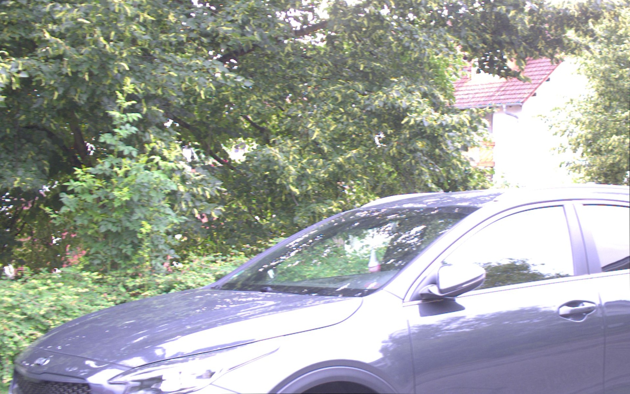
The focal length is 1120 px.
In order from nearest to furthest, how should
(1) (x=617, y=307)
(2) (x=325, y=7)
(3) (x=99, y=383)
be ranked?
(3) (x=99, y=383) → (1) (x=617, y=307) → (2) (x=325, y=7)

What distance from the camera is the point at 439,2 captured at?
917 cm

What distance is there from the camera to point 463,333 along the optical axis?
467cm

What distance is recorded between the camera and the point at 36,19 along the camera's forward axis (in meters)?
8.33

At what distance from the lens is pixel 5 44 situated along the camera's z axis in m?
8.22

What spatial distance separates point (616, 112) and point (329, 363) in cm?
1546

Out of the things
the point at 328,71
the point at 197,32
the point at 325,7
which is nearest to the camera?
the point at 197,32

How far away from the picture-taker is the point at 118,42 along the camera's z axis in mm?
7739

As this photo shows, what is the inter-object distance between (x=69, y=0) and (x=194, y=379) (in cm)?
491

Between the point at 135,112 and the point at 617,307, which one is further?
the point at 135,112

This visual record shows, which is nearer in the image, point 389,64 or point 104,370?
point 104,370

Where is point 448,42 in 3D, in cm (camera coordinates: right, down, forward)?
(119, -130, 984)

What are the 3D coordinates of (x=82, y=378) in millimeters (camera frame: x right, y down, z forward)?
(-893, 711, 4351)

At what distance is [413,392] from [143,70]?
4.65m

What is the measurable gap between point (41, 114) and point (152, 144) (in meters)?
1.06

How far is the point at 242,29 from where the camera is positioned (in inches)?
363

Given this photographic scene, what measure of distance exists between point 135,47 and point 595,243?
382 cm

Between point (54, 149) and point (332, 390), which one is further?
point (54, 149)

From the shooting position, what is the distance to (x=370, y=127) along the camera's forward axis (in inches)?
383

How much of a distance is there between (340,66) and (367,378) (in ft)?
19.2

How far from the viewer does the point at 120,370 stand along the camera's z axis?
14.1 ft

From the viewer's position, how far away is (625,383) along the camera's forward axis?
17.0ft

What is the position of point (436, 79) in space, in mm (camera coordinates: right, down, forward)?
(1152, -1049, 10488)
